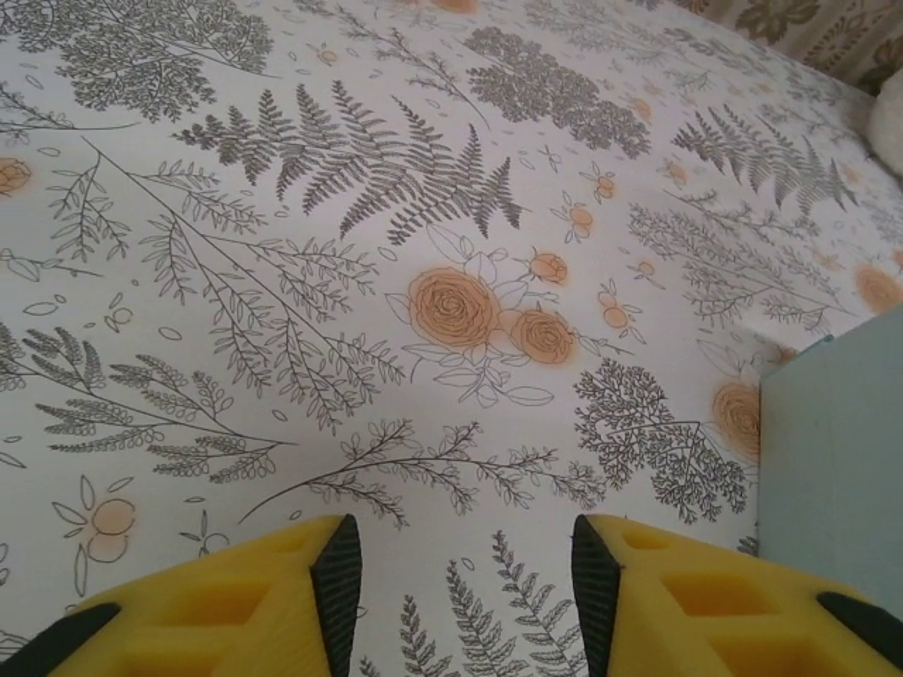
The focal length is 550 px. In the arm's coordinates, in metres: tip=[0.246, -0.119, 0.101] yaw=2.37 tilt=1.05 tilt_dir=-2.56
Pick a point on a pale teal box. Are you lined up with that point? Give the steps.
Pale teal box: at (833, 405)
Where the gripper would land, going straight down: (363, 603)
Gap right in the picture ≈ 0.161 m
Gap up in the picture ≈ 0.064 m
Picture right, in the arm's axes = (cos(yaw), sin(yaw)) = (cos(2.37), sin(2.37)) = (-0.717, 0.697)
Picture up, in the arm's axes = (-sin(yaw), cos(yaw)) = (-0.697, -0.717)
Move = gap right × picture right + gap up × picture up = 0.161 × (-0.717, 0.697) + 0.064 × (-0.697, -0.717) = (-0.160, 0.066) m
Target = tip + move = (0.246, -0.119) + (-0.160, 0.066) = (0.086, -0.053) m
Distance to move = √((-0.160)² + 0.066²) = 0.173 m
Lined up (within 0.02 m)? 0.173 ≥ 0.02, so no
